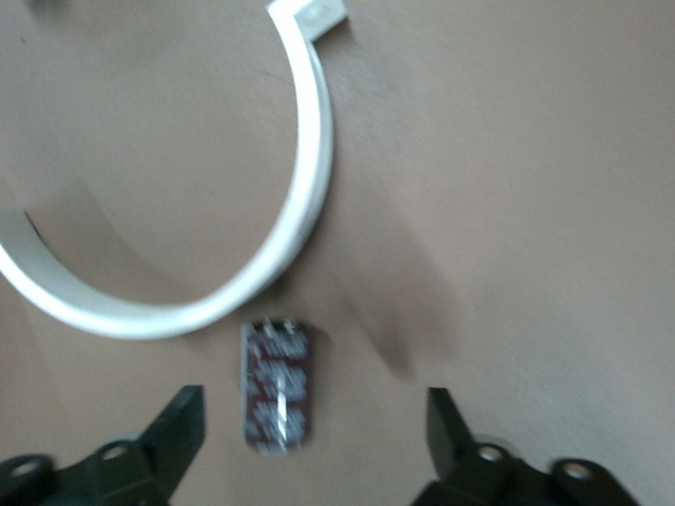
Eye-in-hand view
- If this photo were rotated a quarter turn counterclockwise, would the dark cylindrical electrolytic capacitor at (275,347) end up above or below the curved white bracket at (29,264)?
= above
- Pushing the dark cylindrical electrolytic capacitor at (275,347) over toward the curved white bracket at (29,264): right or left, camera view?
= left
